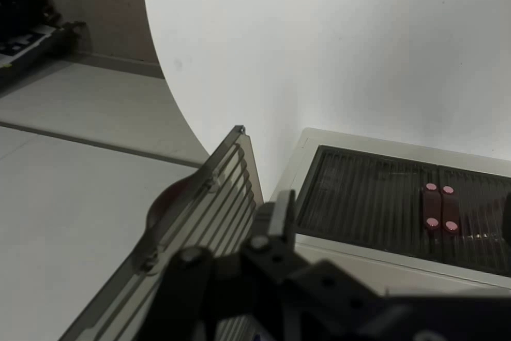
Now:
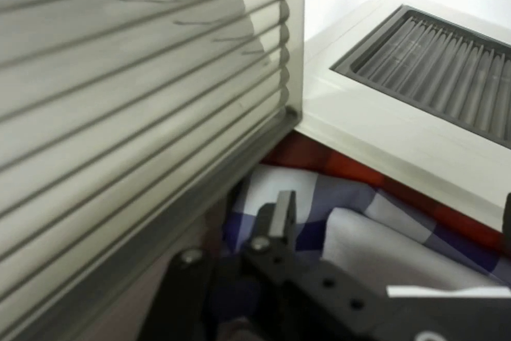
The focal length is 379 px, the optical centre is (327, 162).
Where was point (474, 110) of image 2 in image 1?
[373, 227]
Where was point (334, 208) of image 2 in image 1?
hidden
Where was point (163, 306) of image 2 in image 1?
on the gripper
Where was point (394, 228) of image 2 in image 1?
hidden
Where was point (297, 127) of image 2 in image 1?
hidden
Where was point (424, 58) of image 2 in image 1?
[339, 188]
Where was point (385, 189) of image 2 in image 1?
hidden
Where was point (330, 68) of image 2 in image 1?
hidden
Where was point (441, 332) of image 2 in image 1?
on the gripper
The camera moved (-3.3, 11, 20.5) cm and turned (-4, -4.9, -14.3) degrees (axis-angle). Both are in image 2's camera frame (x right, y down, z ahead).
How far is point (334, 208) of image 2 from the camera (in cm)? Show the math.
Same point in image 1: hidden, so can't triangulate
Depth: about 27.6 cm
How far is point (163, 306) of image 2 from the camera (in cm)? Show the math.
Same point in image 1: it moves with the camera, so can't triangulate
Depth: about 8.9 cm
